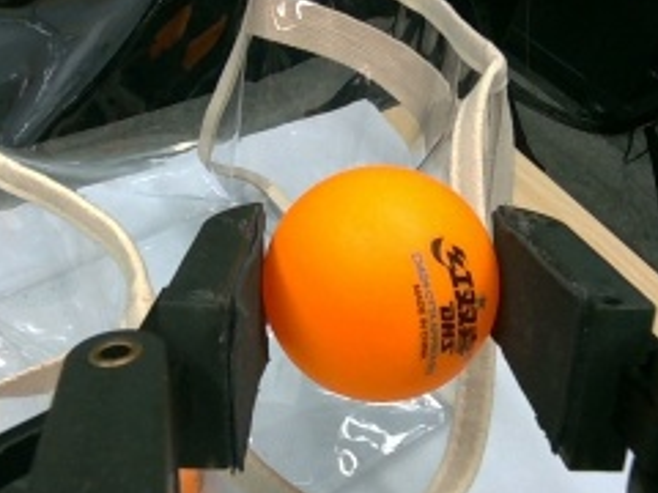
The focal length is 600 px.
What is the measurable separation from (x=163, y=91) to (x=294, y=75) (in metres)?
0.079

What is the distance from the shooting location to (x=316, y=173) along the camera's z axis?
1.460ft

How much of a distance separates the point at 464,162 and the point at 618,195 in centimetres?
139.7

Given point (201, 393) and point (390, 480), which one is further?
point (390, 480)

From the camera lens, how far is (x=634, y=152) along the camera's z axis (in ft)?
4.943

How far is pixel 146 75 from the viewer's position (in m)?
0.308

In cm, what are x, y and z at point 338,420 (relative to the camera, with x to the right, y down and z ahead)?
(0.5, 9.3, 32.2)

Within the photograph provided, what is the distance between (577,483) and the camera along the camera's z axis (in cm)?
30.8

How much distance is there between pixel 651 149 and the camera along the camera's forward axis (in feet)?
4.920

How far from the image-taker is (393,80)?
0.301m

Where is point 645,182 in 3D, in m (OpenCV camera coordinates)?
(0.774, -0.158, 1.442)

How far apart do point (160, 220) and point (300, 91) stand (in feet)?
0.417

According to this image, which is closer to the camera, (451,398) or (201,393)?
(201,393)

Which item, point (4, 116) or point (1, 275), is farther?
point (1, 275)

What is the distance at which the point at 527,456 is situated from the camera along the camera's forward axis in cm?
31.7

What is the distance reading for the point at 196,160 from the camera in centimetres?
38.4

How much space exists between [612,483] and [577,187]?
4.016 ft

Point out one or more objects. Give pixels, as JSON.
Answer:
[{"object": "orange ball", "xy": [382, 283]}]
